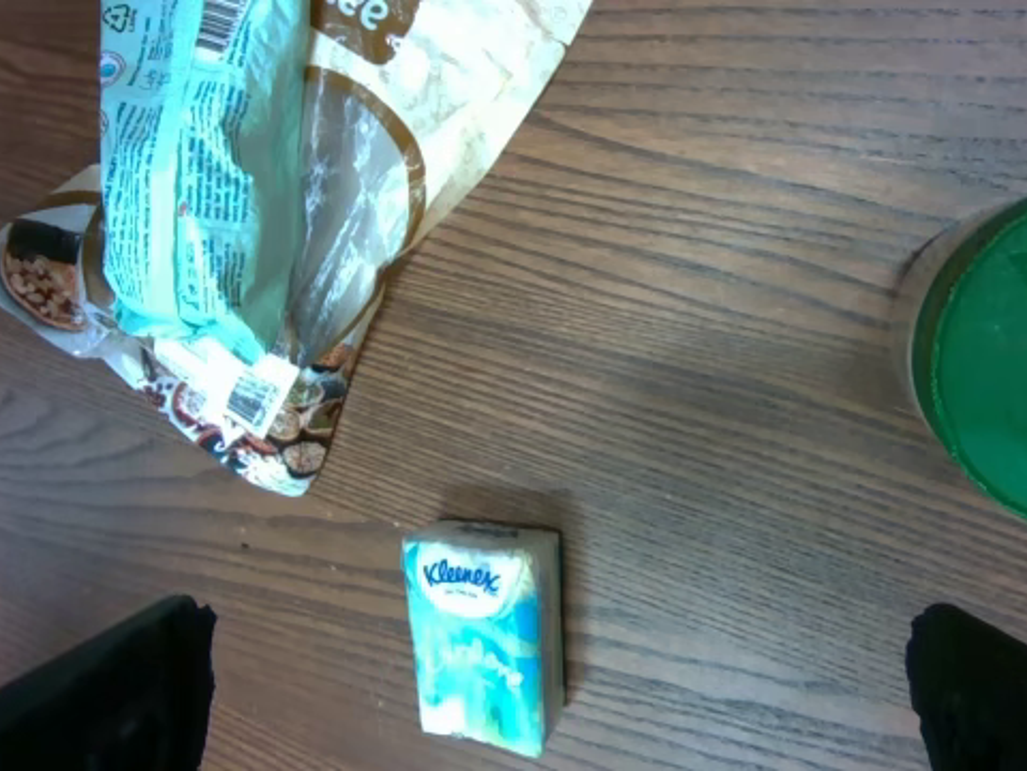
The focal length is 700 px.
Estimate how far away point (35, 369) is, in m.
0.335
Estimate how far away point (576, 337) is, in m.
0.237
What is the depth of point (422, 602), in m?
0.242
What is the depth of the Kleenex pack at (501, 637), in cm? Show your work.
Physical span ≈ 5.1 cm
Edge pixels: (414, 640), (559, 636)
Span in pixels = √((559 - 414)² + (640 - 636)²) = 145 px
Depth = focal length · physical span / span in pixels = 700 · 5.1 / 145 = 24.6 cm
